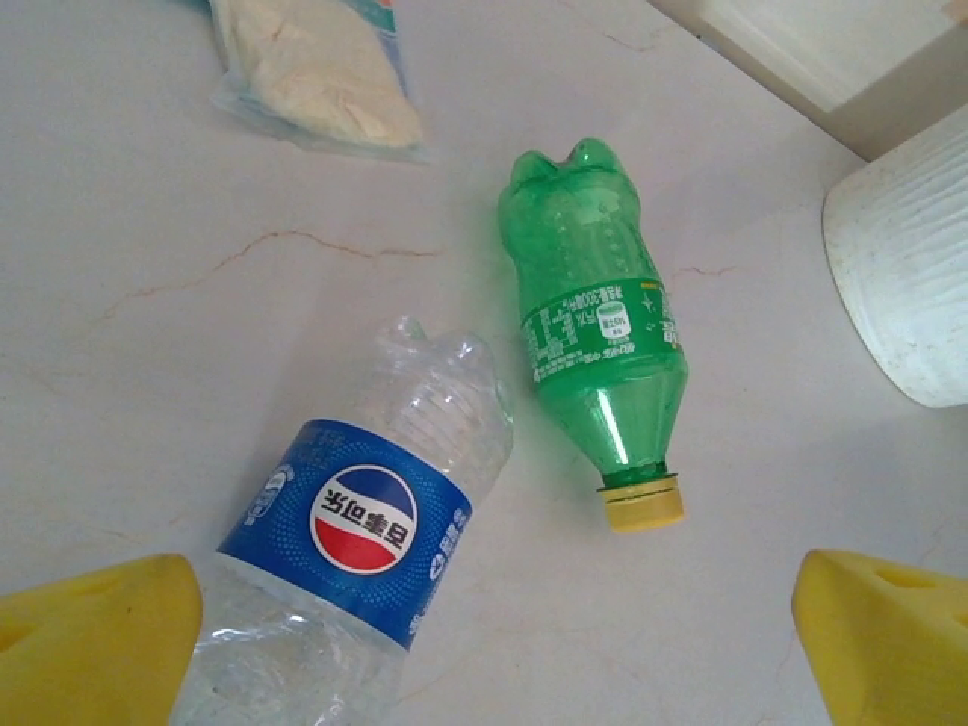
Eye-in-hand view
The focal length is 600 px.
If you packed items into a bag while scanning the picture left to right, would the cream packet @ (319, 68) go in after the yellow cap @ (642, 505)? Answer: No.
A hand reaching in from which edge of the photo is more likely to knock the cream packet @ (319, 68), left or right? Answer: Left.
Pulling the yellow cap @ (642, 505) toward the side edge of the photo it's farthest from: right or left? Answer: Left.
